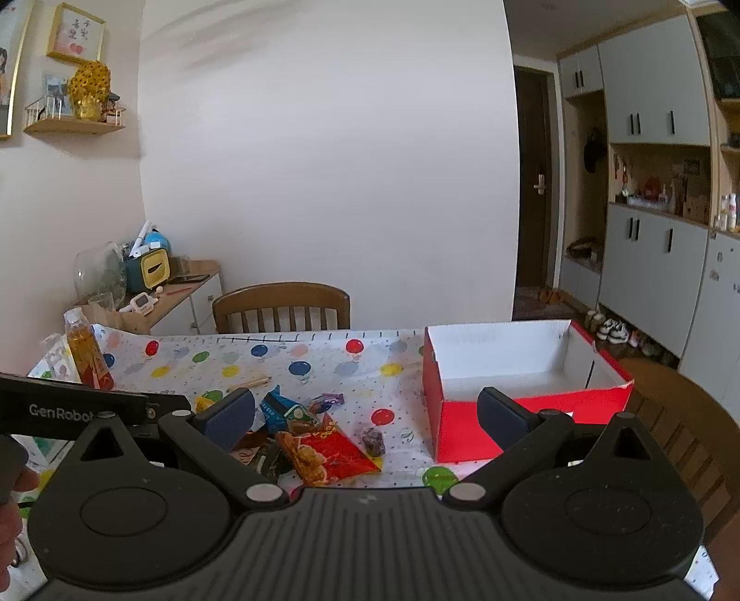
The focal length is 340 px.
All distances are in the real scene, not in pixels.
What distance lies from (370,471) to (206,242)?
1.249 meters

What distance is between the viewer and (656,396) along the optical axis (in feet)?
1.584

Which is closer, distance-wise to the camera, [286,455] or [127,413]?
[127,413]

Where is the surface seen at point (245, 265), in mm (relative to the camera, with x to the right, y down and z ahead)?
(-498, -182, 1371)

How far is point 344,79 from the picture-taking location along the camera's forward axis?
1.115 meters

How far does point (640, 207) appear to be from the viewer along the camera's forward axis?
1.687m

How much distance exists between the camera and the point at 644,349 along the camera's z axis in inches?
70.52

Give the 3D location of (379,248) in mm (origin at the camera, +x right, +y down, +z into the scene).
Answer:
(53, -243, 1365)

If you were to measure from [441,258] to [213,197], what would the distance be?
96.7 cm

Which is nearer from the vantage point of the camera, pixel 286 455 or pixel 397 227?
pixel 286 455

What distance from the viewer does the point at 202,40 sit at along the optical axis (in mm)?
1002

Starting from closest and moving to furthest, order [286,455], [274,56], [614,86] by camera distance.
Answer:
[286,455] → [274,56] → [614,86]

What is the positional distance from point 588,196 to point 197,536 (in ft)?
11.157

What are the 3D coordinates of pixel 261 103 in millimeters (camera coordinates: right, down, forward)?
(-407, -800, 1136)

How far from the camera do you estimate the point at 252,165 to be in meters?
1.225

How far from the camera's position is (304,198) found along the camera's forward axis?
1.284 meters

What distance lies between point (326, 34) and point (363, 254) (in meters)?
0.930

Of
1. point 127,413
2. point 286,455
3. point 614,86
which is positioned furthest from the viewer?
point 614,86

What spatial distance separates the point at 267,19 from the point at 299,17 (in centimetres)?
13.4

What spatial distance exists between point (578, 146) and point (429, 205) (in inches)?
87.12

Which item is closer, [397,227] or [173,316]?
[173,316]

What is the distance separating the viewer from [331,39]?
3.436 feet

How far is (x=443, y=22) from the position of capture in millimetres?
1018
